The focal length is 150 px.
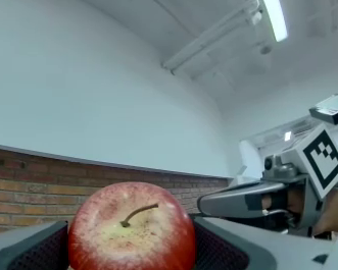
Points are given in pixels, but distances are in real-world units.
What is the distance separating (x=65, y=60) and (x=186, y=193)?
1639 mm

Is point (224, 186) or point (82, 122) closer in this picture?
point (82, 122)

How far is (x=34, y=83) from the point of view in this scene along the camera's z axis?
60.6 cm

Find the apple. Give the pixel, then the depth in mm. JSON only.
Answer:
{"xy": [132, 243], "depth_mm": 56}

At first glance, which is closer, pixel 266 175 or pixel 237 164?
pixel 266 175

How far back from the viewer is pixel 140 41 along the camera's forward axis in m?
1.762

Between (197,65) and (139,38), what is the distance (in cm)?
112.3

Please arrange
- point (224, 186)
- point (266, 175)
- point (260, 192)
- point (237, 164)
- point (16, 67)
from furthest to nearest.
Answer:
point (237, 164)
point (224, 186)
point (16, 67)
point (266, 175)
point (260, 192)

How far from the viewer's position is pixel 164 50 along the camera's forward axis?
2163mm

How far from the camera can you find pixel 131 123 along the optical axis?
3.643ft

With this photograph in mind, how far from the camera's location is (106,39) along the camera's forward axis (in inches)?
49.36

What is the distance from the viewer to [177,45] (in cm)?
213.1

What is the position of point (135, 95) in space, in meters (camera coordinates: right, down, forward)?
(-0.276, -0.342, 1.271)

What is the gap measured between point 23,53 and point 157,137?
113.7 centimetres

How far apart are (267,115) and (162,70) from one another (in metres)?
2.282

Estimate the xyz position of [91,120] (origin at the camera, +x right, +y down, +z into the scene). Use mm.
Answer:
(-455, -93, 837)

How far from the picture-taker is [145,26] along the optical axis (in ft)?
5.766

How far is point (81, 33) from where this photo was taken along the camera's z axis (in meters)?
1.011
